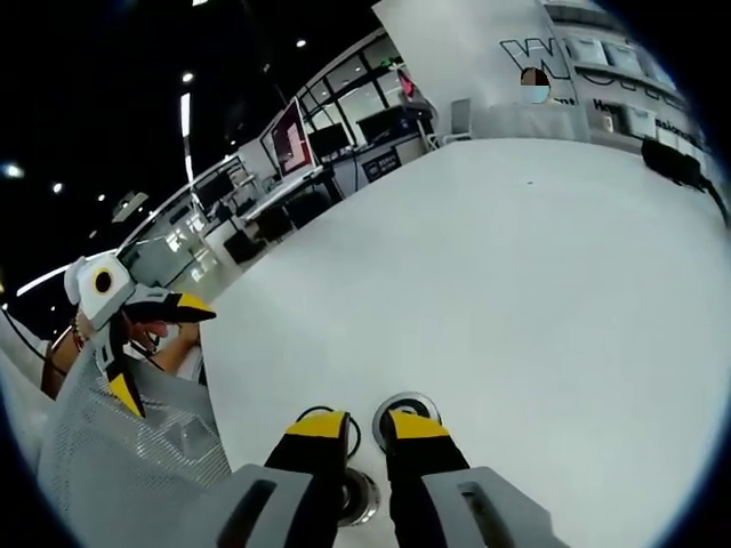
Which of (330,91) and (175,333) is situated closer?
(175,333)

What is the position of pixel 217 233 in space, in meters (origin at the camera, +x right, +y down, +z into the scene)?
(-2.173, -0.854, 2.945)

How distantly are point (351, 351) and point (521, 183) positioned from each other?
0.423m

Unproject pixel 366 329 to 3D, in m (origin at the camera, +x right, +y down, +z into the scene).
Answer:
(-0.001, 0.036, 0.233)

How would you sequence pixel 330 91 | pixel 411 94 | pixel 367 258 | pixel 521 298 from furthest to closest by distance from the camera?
pixel 330 91
pixel 411 94
pixel 367 258
pixel 521 298

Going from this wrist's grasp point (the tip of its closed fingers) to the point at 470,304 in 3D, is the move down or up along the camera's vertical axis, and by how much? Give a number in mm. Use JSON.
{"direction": "up", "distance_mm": 51}

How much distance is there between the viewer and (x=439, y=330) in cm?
19.8

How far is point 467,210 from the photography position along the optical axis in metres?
0.340

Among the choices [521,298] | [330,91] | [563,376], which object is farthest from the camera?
[330,91]

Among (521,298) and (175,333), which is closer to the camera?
(521,298)

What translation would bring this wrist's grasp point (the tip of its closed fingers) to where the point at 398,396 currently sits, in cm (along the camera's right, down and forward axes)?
(1.6, 0.7, 2.2)

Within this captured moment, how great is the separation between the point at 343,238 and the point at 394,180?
318mm

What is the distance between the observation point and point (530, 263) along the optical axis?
0.210m

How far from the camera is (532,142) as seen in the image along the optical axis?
586mm

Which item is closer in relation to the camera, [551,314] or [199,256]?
[551,314]

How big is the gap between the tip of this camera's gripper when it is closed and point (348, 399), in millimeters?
62

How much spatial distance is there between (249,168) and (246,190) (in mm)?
1035

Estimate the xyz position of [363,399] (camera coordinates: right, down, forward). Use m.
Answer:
(-0.003, 0.083, 0.175)

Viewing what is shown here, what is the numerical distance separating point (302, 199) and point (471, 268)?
8.125 ft

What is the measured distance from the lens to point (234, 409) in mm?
210

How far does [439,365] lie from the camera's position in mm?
173

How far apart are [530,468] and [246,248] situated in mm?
3731

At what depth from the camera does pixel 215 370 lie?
0.277 meters

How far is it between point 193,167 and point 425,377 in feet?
17.213

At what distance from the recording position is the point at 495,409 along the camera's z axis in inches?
5.08

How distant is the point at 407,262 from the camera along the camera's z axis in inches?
11.55

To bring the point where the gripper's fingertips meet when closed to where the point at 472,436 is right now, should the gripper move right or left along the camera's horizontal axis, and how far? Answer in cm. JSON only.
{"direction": "right", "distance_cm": 6.2}
